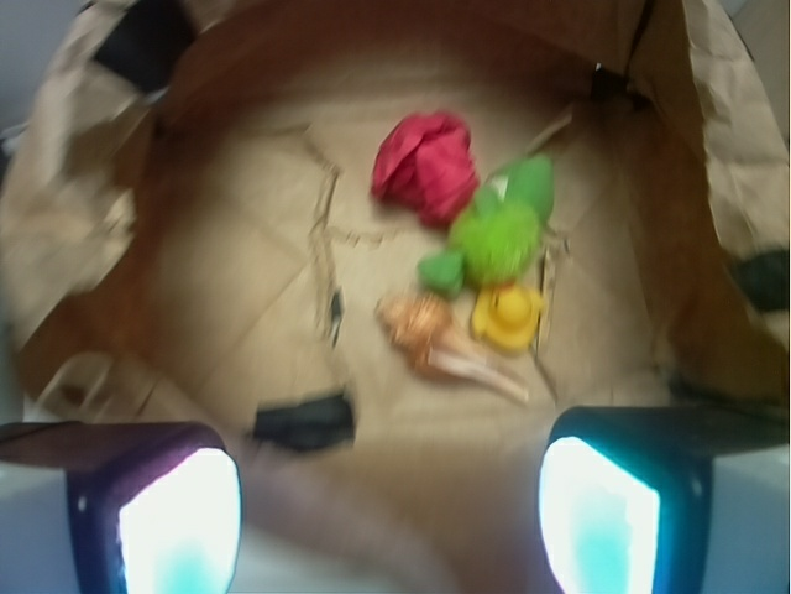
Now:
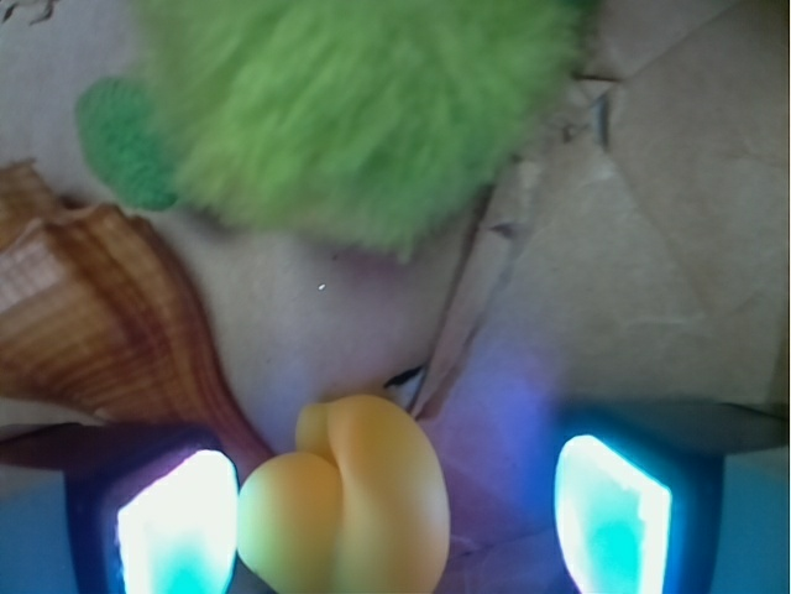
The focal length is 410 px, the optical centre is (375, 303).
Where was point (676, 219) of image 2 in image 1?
[597, 269]
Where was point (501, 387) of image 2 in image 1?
[561, 334]
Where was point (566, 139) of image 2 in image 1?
[558, 253]
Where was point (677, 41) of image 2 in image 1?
[581, 217]
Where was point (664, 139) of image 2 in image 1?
[585, 247]
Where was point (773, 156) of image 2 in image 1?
[623, 241]
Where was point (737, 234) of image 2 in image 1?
[618, 268]
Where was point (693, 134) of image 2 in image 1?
[594, 243]
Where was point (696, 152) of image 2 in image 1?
[597, 248]
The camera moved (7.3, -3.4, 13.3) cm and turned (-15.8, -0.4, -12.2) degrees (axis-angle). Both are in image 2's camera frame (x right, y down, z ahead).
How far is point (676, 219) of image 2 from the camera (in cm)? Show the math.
In image 1: (597, 269)
Lens distortion: too large to triangulate
Depth by eye ≈ 6.2 cm
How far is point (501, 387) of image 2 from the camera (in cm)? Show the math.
In image 1: (561, 334)
Lens distortion: small
With the camera's turn undone = (561, 334) rotated by (15.8, 0.4, 12.2) degrees = (566, 260)
Disparity in y = 260 - 387 = -127 px
Pixels from centre = 260 - 303 = -43 px
Depth = (focal length * move down - pixels from centre * move ahead) / disparity = (410 * (-3.4) - (-43) * 13.3) / (-127) = (-1394 - (-571.9)) / (-127) = -822.1 / (-127) = 6.5 cm
